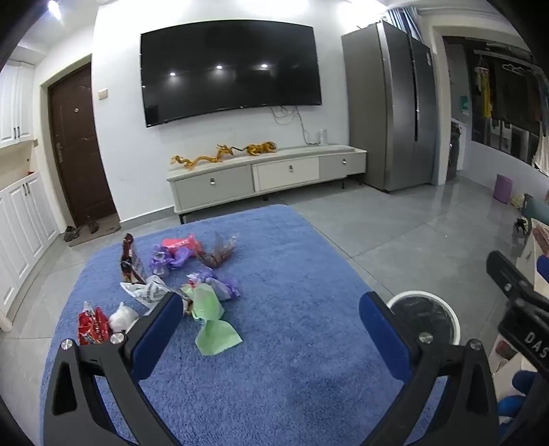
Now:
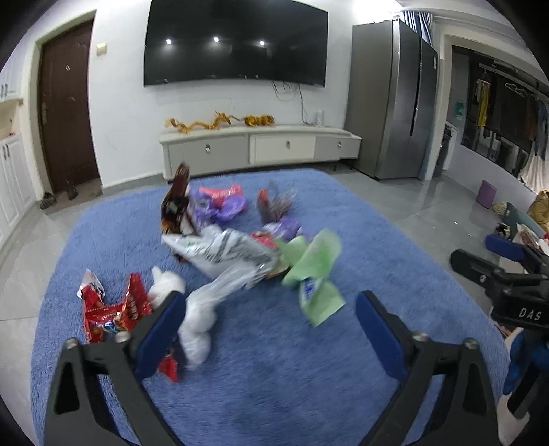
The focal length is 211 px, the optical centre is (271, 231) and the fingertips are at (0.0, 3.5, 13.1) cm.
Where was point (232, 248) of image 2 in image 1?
[155, 294]
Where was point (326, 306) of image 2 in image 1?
[224, 341]
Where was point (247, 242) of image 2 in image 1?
[164, 290]
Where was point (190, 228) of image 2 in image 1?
[138, 278]
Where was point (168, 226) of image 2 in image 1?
[126, 276]
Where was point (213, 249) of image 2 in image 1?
[144, 294]
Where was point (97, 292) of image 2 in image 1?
[90, 317]
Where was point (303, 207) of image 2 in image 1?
[251, 248]
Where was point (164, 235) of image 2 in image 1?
[121, 282]
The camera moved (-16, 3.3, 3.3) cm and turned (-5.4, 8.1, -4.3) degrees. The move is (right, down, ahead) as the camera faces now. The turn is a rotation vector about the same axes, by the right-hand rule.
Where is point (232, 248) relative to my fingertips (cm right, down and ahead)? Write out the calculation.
Same point in image 1: (155, 294)
Lens distortion: too large to triangulate
Estimated depth ≈ 19.0 cm
Right of the camera = (x - centre x) × depth / focal length = (232 - 271) × 19.0 / 211 = -3.5 cm
Down from the camera = (y - centre y) × depth / focal length = (248 - 231) × 19.0 / 211 = 1.5 cm
From the fingertips = (right, down, depth) - fingertips = (-3.5, 1.5, 19.0) - (0.0, 3.5, 13.1) = (-3.5, -2.0, 5.9) cm
Would the fingertips close on that exact spot? no
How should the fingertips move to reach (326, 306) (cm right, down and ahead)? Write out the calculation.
Same point in image 1: (224, 341)
Lens distortion: too large to triangulate
Estimated depth ≈ 19.3 cm
Right of the camera ≈ 5.4 cm
Down from the camera ≈ 7.4 cm
From the fingertips = (right, down, depth) - fingertips = (5.4, 7.4, 19.3) - (0.0, 3.5, 13.1) = (5.4, 3.9, 6.2) cm
Would the fingertips close on that exact spot? no
